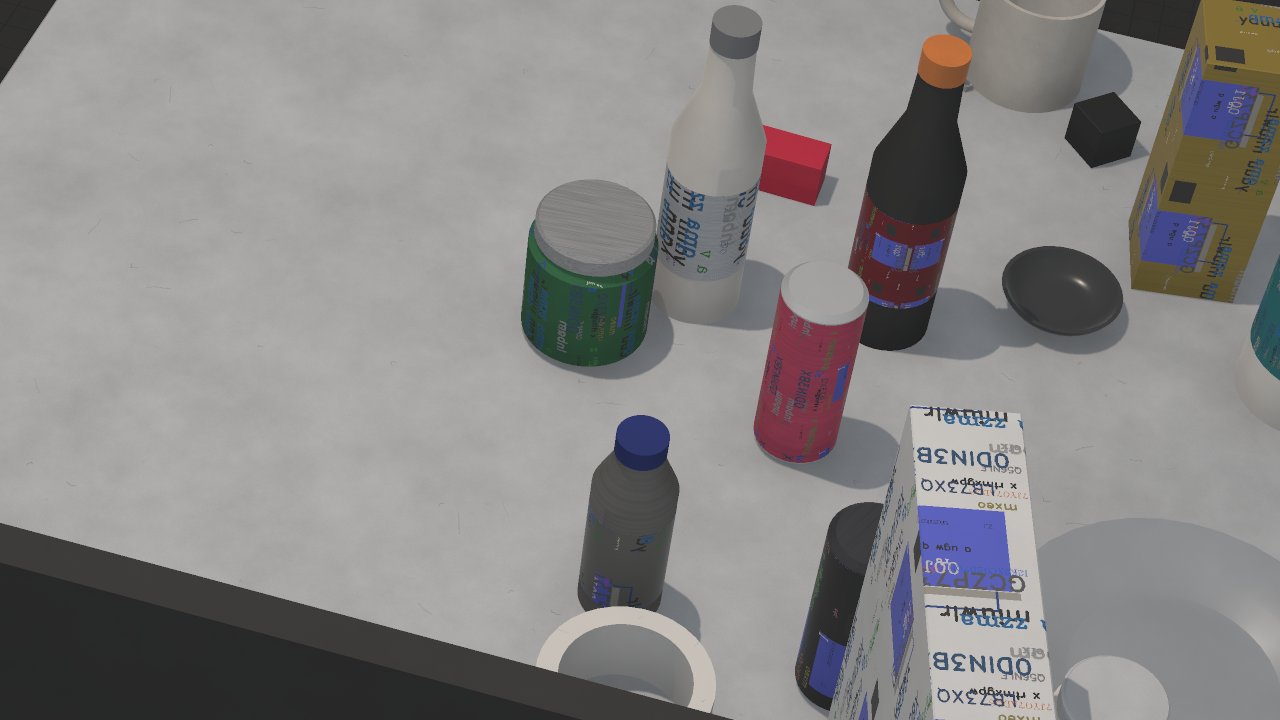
What's the depth to the bowl at (x=1062, y=290)? Tell me briefly. -> Depth: 1.74 metres.
How far does the camera sit from the bottle at (x=913, y=201)? Tell me briefly. -> Close to 1.59 metres.
Does the spot at pixel (x=836, y=428) or the spot at pixel (x=1274, y=0) sit farther from the camera? Answer in a sentence. -> That's the spot at pixel (x=1274, y=0).
Length of the straight line joining the bowl at (x=1062, y=290) and the bottle at (x=913, y=201)? Answer in a sentence. -> That's roughly 0.19 metres.
How much more remote from the camera is the spot at pixel (x=1206, y=122) than the spot at pixel (x=223, y=671)? Tell me briefly. -> By about 0.53 metres.
Next, the distance between the spot at pixel (x=836, y=428) and the spot at pixel (x=939, y=455). Tell me briefly. -> Roughly 0.38 metres.
Determine the additional camera distance of the spot at pixel (x=588, y=605) over the spot at pixel (x=939, y=455). Answer in a sentence. -> It's 0.29 metres deeper.
